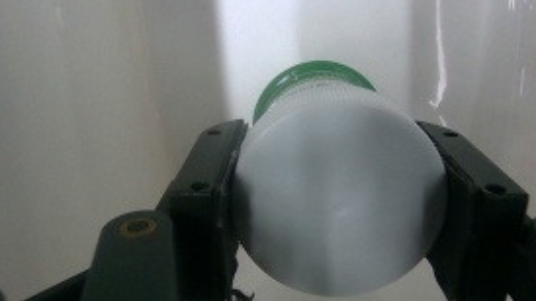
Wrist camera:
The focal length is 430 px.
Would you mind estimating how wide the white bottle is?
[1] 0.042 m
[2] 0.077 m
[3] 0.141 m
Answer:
[1] 0.042 m
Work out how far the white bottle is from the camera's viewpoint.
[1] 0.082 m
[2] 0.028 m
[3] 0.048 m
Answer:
[1] 0.082 m
